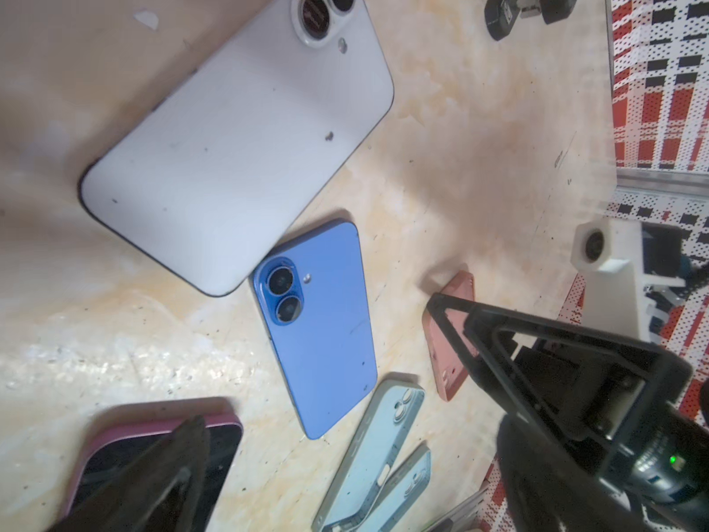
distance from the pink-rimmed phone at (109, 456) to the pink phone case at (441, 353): 11.2 in
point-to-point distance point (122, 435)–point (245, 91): 5.9 in
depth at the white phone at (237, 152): 5.0 in
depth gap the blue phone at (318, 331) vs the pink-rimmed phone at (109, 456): 2.6 in
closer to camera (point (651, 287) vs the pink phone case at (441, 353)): Point (651, 287)
